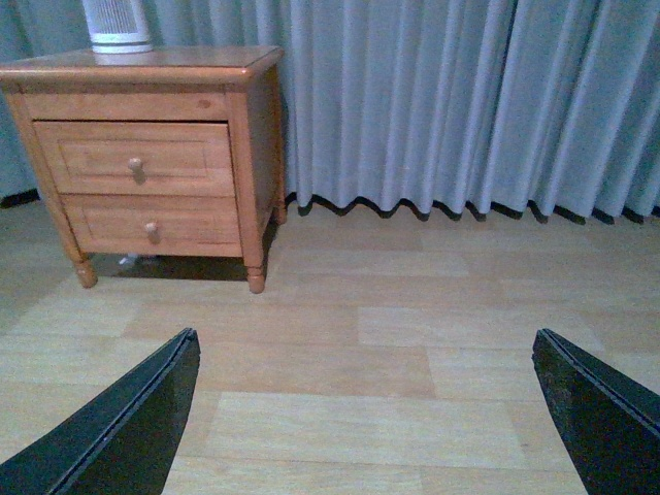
(1) How far back from the lens is the drawer at (135, 157) (cm)? Reply in plain English.
Solution: The drawer at (135, 157) sits about 78.0 cm away.
(2) Give me the depth of the point at (587, 76). Give it in cm. Reply in plain English.
Solution: It's about 101.7 cm away.
(3) Depth to the point at (63, 274), please. Give it in cm. Reply in plain English.
Solution: Looks like 103.8 cm.
(4) Say the depth of the point at (261, 195). Give it in cm. Reply in plain English.
Solution: 90.9 cm or so.
(5) Camera-to-point at (226, 430) range (cm)? Reply in plain English.
Solution: Roughly 68.0 cm from the viewpoint.
(6) The drawer at (135, 157) and the point at (587, 76): distance (cm)? Reply in plain English.
Solution: ~107.3 cm
(7) Estimate depth: the point at (425, 255). Give it in cm. Reply in plain English.
Solution: Roughly 115.0 cm from the viewpoint.
(8) What is the distance between the point at (78, 141) and the point at (63, 274), measured point to point (cm)? Reply in plain English.
Solution: Looks like 42.9 cm.
